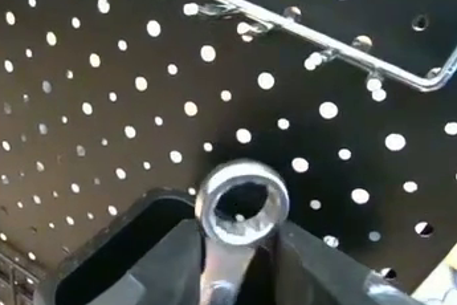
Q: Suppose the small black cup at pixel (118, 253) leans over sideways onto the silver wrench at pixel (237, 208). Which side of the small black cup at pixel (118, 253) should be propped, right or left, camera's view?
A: right
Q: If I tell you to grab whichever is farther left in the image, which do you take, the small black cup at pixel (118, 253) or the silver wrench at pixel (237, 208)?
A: the small black cup
